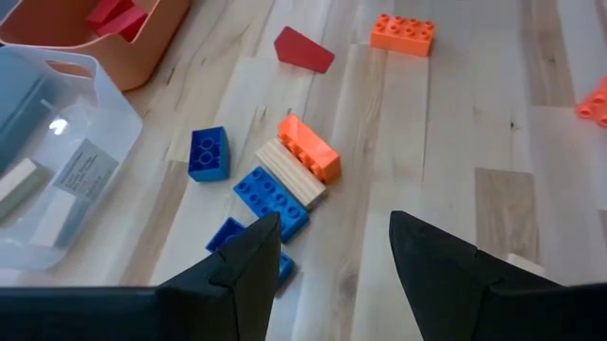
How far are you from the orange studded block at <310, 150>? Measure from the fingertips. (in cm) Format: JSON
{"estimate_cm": 16.2}
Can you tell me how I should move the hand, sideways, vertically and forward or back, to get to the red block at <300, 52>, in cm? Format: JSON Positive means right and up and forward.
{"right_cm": -1.8, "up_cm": 6.6, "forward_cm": 27.2}
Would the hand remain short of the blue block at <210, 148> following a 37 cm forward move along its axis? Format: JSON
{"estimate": false}
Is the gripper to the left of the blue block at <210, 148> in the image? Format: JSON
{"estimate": false}
